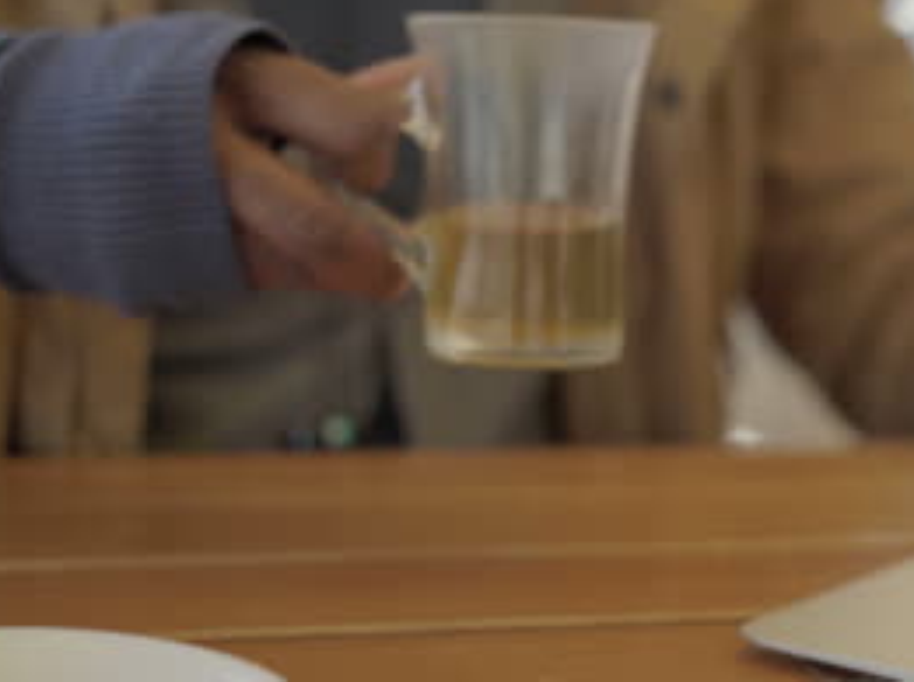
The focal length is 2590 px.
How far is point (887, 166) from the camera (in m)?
1.19
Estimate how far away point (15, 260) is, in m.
0.84
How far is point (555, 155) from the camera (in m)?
0.83
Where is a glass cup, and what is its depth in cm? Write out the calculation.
Location: (523, 187)
Endpoints: (513, 365), (530, 15)
Size in the image = sqrt((530 - 513)**2 + (365 - 15)**2) = 350 px
Physical size ~ 11.3 cm
Distance = focal length * physical size / size in the image = 2590 * 11.3 / 350 = 83.6 cm
